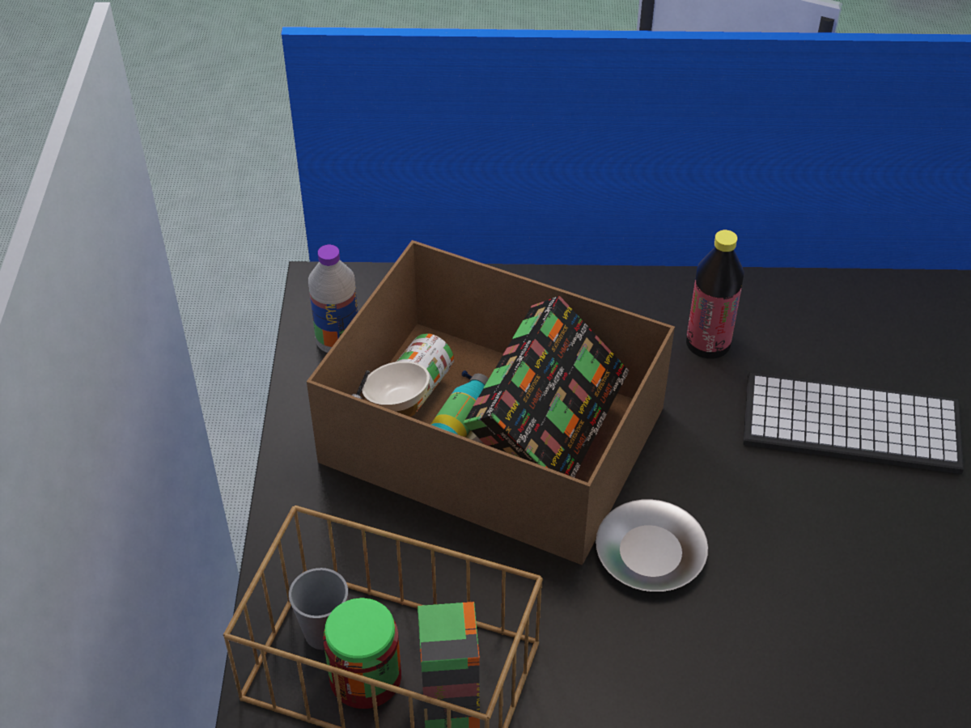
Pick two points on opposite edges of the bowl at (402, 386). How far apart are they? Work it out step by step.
True span ≈ 8.6 cm
Endpoints: (364, 386), (427, 386)
Span in the image = 427 - 364 = 63 px
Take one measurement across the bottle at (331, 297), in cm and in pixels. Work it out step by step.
True span ≈ 6.4 cm
Endpoints: (311, 300), (355, 295)
Span in the image = sqrt((355 - 311)^2 + (300 - 295)^2) = 44 px
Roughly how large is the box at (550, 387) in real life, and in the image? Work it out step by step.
True span ≈ 16.4 cm
Endpoints: (501, 358), (603, 418)
Span in the image = sqrt((603 - 501)^2 + (418 - 358)^2) = 118 px
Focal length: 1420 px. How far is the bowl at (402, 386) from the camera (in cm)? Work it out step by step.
Depth = focal length * true span / span in the image = 1420 * 8.6 / 63 = 193.8 cm
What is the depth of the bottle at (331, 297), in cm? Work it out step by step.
Depth = focal length * true span / span in the image = 1420 * 6.4 / 44 = 206.5 cm
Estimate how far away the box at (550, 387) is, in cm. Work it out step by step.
Depth = focal length * true span / span in the image = 1420 * 16.4 / 118 = 197.4 cm
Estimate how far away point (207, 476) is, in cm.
260.9
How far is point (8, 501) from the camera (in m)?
1.551
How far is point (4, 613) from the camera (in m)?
1.543
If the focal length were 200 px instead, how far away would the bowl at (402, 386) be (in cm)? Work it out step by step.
Depth = focal length * true span / span in the image = 200 * 8.6 / 63 = 27.3 cm
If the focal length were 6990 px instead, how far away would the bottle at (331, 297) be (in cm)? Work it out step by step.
Depth = focal length * true span / span in the image = 6990 * 6.4 / 44 = 1016.7 cm
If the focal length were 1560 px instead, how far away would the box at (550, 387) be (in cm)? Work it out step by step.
Depth = focal length * true span / span in the image = 1560 * 16.4 / 118 = 216.8 cm
